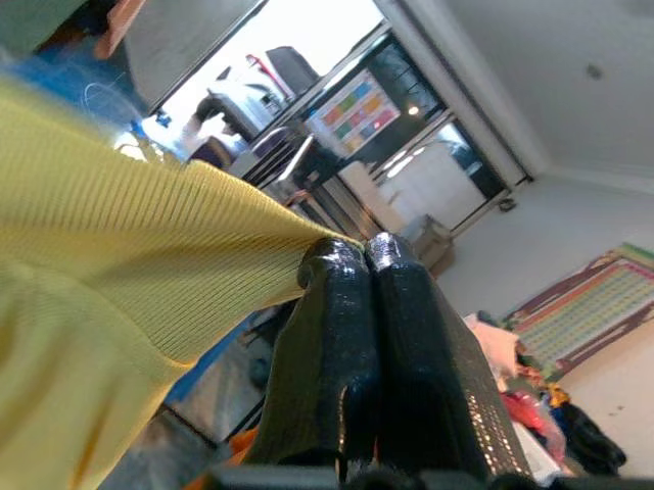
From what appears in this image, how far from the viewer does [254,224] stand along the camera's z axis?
3.74 inches

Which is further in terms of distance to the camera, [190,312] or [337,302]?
[190,312]

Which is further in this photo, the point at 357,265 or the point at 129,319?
the point at 129,319

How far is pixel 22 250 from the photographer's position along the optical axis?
0.337 ft

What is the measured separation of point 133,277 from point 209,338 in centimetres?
2.7

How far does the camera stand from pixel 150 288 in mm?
108

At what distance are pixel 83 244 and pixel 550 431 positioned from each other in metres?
1.109

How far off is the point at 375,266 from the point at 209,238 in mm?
42

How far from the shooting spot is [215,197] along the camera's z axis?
0.289 feet

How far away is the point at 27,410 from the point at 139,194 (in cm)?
8.3

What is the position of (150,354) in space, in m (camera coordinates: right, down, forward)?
(-0.048, 0.031, 0.112)

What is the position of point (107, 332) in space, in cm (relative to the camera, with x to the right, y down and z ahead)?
(-5.8, 2.4, 10.9)

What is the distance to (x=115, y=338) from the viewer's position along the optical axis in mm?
109

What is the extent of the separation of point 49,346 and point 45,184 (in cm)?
5.1

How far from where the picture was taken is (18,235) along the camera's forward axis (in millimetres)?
98

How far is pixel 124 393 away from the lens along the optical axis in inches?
4.45

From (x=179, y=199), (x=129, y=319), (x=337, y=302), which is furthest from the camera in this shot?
(x=129, y=319)

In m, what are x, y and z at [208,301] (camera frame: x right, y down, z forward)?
(-0.031, 0.016, 0.110)

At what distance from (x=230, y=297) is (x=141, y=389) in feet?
0.121

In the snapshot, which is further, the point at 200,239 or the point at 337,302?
the point at 200,239

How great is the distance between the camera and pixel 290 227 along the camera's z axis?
96 millimetres

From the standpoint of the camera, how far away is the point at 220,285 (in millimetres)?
107

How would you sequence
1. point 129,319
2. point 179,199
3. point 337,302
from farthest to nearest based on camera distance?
point 129,319 > point 179,199 > point 337,302
